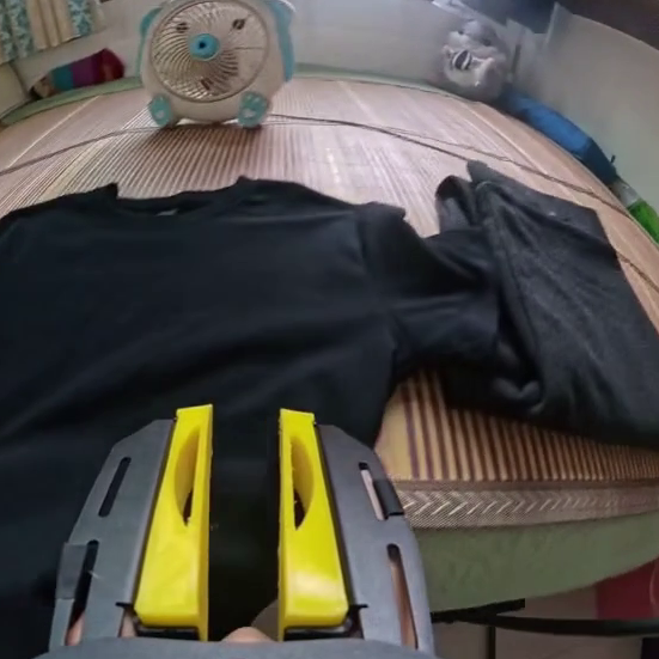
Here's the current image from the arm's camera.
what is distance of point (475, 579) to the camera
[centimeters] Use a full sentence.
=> The distance from the camera to point (475, 579) is 25.2 cm.
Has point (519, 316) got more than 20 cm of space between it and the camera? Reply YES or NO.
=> YES
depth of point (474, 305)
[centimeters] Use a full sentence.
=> From where the picture was taken, point (474, 305) is about 36.2 cm away.
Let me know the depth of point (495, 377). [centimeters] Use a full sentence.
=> Point (495, 377) appears at a camera distance of 29.7 cm.
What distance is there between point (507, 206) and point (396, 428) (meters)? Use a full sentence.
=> The segment joining point (507, 206) and point (396, 428) has a length of 0.384 m.
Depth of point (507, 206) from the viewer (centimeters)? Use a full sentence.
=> In camera coordinates, point (507, 206) has a depth of 46.7 cm.
